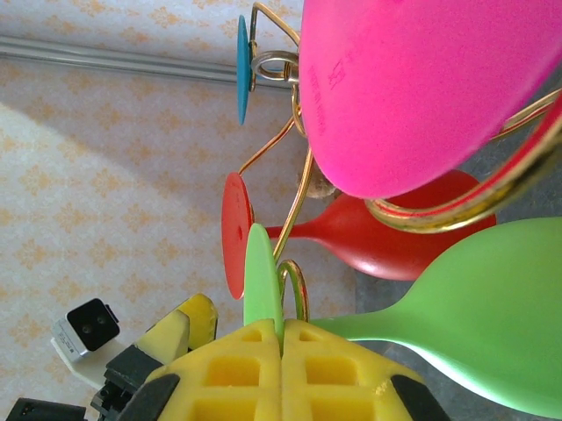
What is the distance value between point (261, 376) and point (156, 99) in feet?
2.578

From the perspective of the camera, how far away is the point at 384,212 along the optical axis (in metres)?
0.061

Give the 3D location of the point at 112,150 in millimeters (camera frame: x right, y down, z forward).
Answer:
(-359, -120, 713)

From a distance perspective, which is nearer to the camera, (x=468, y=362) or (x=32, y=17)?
(x=468, y=362)

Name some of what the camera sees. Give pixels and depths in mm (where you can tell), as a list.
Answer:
- pink wine glass [413, 88]
- thin stem [351, 326]: 121 mm
- lime-green wine glass [492, 324]

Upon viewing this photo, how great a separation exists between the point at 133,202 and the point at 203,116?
0.799 ft

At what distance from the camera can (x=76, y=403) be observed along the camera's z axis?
25.61 inches

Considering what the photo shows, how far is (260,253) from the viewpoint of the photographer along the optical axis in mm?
114

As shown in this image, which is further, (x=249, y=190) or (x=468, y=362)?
(x=249, y=190)

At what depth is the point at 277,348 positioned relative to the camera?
7.4 centimetres

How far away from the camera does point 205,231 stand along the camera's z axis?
0.752 m

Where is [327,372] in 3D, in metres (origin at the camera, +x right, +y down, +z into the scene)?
(0.009, 0.035, 0.072)

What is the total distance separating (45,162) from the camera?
674mm

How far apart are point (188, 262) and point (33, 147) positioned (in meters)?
0.379

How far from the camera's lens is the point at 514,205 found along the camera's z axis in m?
0.400

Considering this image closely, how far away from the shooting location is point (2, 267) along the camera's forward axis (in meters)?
0.636

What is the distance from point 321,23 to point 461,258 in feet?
0.321

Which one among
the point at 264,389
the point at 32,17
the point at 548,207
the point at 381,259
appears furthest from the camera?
the point at 32,17
